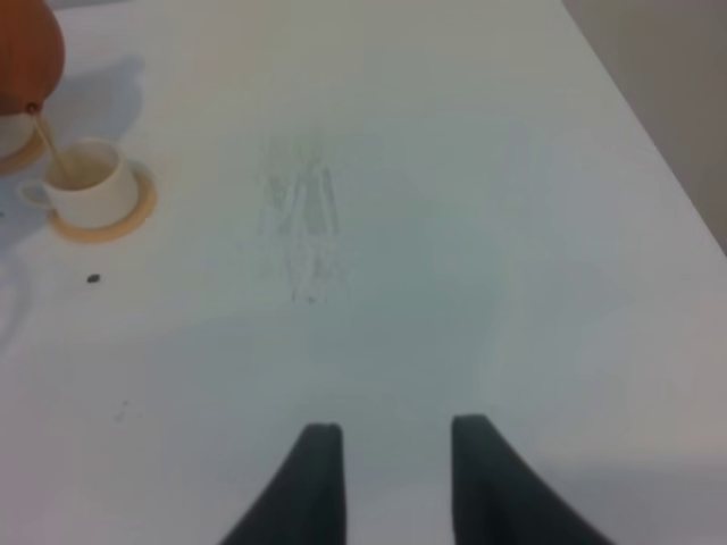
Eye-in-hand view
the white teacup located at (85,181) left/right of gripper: left
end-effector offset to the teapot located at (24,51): 201 mm left, 41 mm up, 327 mm forward
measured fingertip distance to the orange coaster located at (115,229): 397 mm
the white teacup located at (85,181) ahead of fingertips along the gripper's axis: 374 mm
